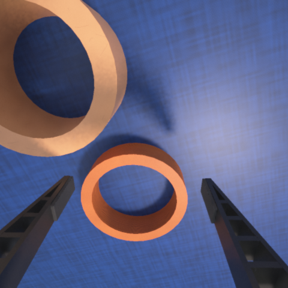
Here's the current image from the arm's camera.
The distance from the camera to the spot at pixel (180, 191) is 6.9in.
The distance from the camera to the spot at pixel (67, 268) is 10.1in.
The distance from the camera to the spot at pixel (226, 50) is 6.0in.
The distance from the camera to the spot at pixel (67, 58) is 6.4in.
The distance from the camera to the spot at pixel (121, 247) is 9.4in.
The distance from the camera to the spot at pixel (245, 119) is 6.8in.
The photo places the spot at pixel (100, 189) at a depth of 8.2in.
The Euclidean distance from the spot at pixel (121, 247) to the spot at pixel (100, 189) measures 3.3in.
